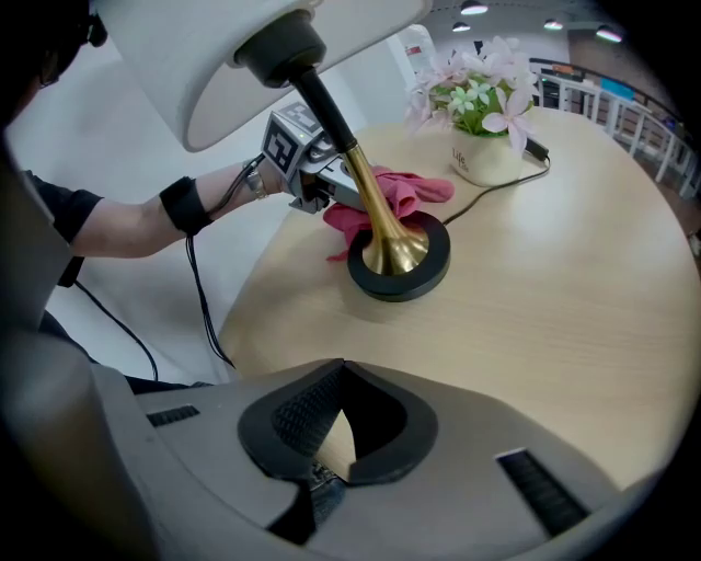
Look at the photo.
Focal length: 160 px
**Question:** The point at (493, 287) farther than the point at (336, 124) by? I need it in mm.
**Answer:** 57 millimetres

**Question:** Which has the larger distance to the camera, the point at (381, 290) or the point at (282, 263)?
**Answer:** the point at (282, 263)

**Question:** The point at (264, 259) and the point at (409, 209): which is further from the camera?
**Answer:** the point at (264, 259)

**Question:** what depth is the point at (251, 150) at
I need it in mm.
**Answer:** 345 millimetres

